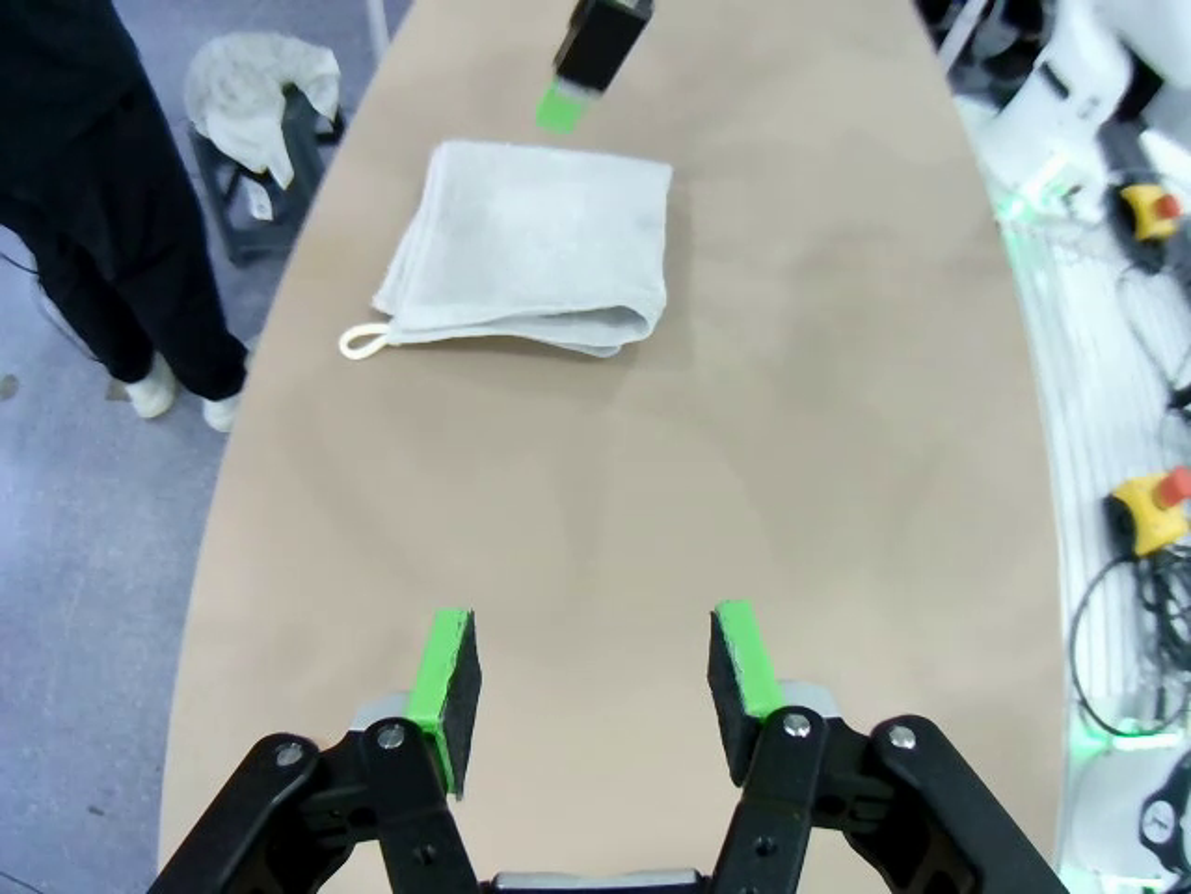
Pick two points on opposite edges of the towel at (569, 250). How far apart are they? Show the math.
Real size: about 19.6 cm
Opposite edges: (397, 250), (663, 250)
Size in pixels = 663 - 397 = 266 px
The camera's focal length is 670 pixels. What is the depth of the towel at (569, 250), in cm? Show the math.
Depth = focal length * real size / size in pixels = 670 * 19.6 / 266 = 49.4 cm
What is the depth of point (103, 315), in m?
1.005
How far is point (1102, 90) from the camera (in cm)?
53.6
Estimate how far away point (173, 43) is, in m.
1.801
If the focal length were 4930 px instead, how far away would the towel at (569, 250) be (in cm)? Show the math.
Depth = focal length * real size / size in pixels = 4930 * 19.6 / 266 = 363.3 cm
